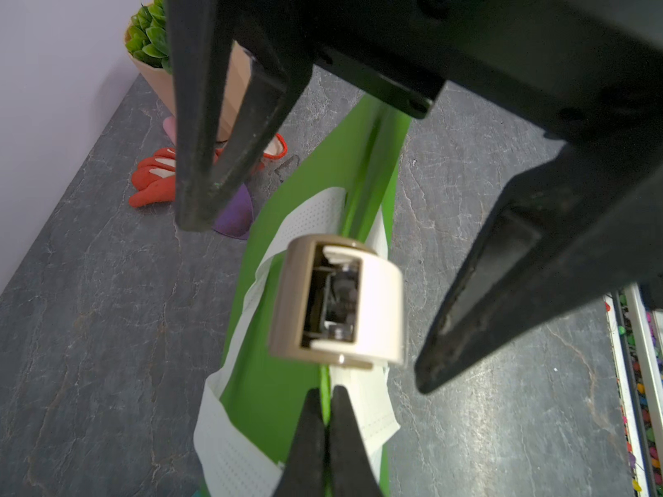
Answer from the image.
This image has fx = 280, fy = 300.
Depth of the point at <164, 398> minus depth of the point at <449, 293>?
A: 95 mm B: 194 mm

B

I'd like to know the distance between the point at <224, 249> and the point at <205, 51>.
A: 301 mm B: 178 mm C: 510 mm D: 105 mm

A

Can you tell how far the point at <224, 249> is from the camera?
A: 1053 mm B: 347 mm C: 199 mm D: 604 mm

B

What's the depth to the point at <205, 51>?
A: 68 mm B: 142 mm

A

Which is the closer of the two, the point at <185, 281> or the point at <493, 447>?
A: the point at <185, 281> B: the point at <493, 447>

B

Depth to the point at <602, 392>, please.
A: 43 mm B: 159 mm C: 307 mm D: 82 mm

C

